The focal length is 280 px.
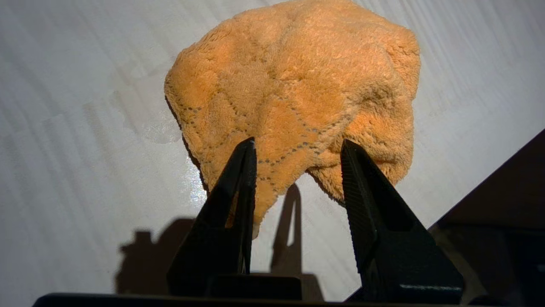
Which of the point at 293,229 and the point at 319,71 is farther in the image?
the point at 293,229

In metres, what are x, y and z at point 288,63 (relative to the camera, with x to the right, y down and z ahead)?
(0.008, -0.048, 0.143)

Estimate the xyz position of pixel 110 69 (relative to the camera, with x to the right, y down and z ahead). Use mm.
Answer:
(-107, -58, 181)

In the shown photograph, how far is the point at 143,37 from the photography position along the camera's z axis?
0.191 metres

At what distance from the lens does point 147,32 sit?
19.2 cm

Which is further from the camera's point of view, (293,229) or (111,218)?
(293,229)

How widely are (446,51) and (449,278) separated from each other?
0.264 metres

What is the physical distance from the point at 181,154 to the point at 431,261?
152mm

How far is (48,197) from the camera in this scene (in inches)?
6.25

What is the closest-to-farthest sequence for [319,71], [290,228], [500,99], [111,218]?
1. [319,71]
2. [111,218]
3. [290,228]
4. [500,99]

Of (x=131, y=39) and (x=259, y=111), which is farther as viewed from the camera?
(x=131, y=39)

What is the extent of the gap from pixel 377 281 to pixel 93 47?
211mm

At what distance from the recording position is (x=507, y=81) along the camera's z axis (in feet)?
0.917

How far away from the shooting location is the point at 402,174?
17.8 centimetres

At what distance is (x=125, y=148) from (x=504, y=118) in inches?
13.20

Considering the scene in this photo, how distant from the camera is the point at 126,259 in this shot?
163 mm

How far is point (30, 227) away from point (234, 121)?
0.130 m

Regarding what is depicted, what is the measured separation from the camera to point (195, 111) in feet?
0.547

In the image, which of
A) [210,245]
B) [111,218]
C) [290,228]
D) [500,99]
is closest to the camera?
[210,245]

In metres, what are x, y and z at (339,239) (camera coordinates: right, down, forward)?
(0.048, 0.060, 0.199)

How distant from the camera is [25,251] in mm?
152

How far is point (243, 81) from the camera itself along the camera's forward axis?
0.503ft

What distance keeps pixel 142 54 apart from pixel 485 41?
12.80 inches
